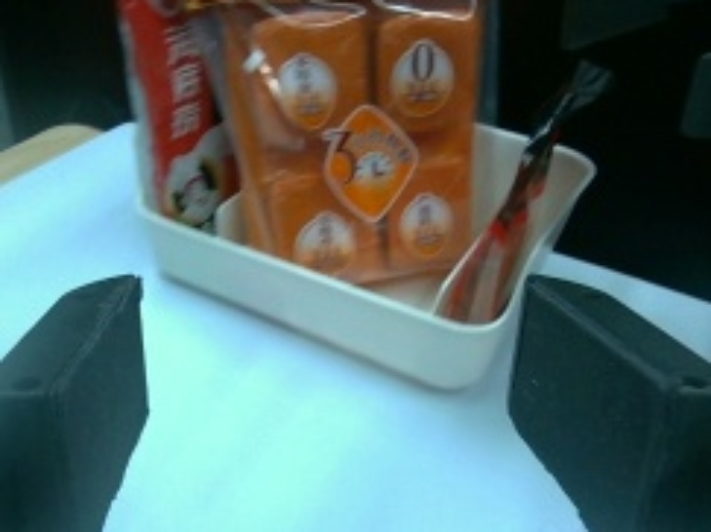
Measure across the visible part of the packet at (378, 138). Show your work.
True size ≈ 13.7 cm
Edges: (232, 138), (472, 138)
Size in pixels = 472 − 232 = 240 px
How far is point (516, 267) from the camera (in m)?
0.330
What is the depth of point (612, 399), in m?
0.081
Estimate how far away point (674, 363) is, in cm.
7.6
